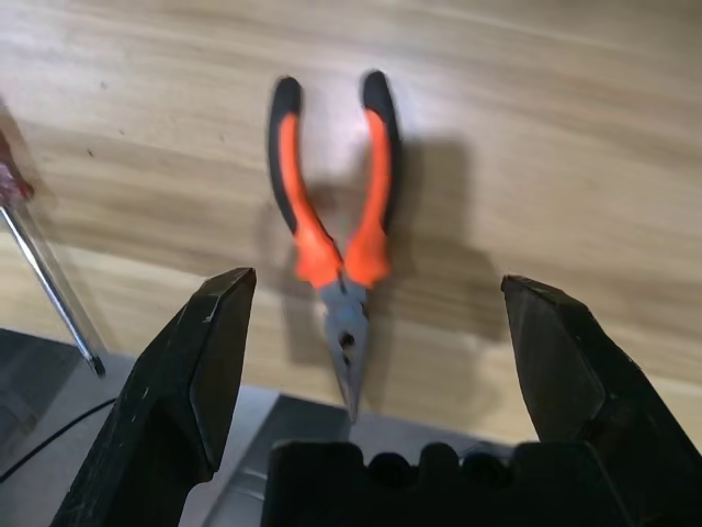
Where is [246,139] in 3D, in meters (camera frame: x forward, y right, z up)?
(0.207, -0.047, 0.059)

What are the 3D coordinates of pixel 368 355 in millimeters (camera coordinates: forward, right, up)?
(224, 12, -47)

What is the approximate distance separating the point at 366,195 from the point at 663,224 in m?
0.138

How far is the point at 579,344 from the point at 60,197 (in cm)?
23.9

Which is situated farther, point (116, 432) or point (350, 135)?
point (350, 135)

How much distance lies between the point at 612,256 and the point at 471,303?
2.73 inches

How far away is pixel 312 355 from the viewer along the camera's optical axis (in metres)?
0.226

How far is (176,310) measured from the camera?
227mm

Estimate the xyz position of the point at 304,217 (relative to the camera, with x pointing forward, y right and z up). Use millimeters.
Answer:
(202, -19, 21)

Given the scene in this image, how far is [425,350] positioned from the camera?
0.724 ft

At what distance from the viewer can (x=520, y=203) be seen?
0.666 ft

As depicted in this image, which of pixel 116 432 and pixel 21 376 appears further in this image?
pixel 21 376

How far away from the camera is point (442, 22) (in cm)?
19.1

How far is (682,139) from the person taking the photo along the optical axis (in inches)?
7.59

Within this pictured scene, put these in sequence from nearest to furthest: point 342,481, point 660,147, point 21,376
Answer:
point 342,481, point 660,147, point 21,376

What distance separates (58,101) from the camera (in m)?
0.211

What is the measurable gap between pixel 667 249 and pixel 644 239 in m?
0.012

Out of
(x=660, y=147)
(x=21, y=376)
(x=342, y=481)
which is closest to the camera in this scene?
(x=342, y=481)

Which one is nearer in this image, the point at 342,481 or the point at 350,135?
the point at 342,481

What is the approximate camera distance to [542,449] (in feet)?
0.206

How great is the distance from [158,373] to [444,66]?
177mm

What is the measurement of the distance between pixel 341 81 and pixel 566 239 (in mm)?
129

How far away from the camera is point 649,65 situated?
0.188 metres
